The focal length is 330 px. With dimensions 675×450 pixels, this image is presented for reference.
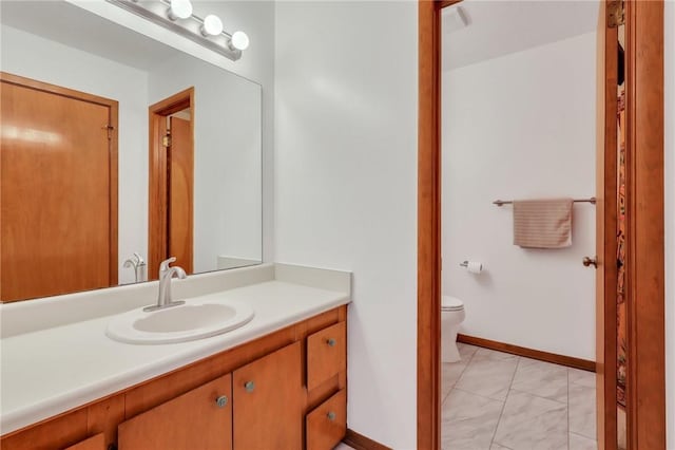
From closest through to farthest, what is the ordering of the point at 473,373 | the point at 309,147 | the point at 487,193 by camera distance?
the point at 309,147
the point at 473,373
the point at 487,193

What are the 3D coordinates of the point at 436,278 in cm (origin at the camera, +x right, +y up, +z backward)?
(41, -22, -138)

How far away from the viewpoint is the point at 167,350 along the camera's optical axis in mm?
900

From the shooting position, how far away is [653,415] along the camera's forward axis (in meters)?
0.94

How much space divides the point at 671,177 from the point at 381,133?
38.1 inches

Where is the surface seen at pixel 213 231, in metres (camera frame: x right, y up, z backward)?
(-0.61, -0.03, -1.65)

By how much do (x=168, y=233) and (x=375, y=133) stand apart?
103 centimetres

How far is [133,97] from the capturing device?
135 centimetres

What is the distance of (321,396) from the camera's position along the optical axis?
1.47 meters

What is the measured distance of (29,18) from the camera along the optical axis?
1.09 metres

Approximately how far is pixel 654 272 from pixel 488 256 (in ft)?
6.09

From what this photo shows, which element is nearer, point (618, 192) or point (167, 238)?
point (618, 192)

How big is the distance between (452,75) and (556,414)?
2.59 meters

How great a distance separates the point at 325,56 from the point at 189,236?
1.11m

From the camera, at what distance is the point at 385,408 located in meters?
1.50

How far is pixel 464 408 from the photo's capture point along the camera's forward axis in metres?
1.91

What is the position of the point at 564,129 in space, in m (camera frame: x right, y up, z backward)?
(1.64, 0.69, -2.41)

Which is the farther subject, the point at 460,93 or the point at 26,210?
the point at 460,93

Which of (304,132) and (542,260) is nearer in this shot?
(304,132)

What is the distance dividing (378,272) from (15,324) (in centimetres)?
128

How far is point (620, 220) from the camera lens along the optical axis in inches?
47.3

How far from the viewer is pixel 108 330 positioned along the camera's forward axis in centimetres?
102

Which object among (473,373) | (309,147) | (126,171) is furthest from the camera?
(473,373)
